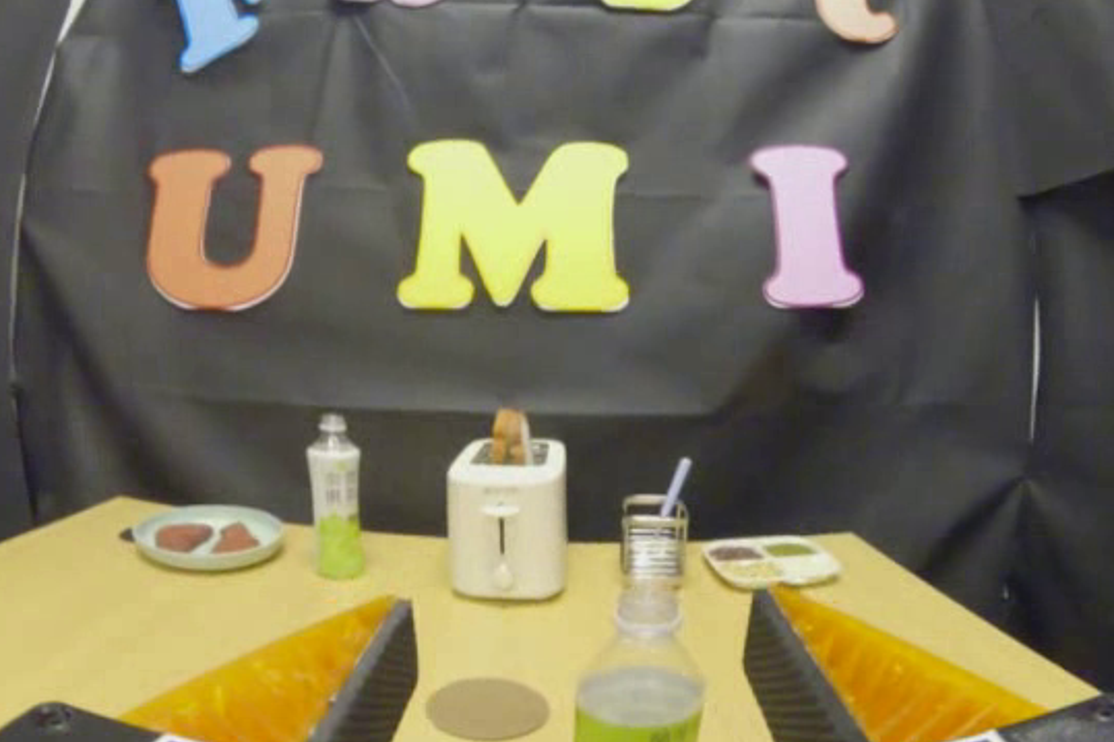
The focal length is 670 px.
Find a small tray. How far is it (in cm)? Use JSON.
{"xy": [771, 561], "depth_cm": 73.5}
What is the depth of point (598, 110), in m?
0.990
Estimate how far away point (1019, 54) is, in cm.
90.3
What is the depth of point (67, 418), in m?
0.859
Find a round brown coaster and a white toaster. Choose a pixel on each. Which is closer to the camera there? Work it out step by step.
Round brown coaster: at (488, 709), depth ≈ 41.6 cm
White toaster: at (507, 519), depth ≈ 64.2 cm
Comparison: 41.6 < 64.2
Closer: round brown coaster
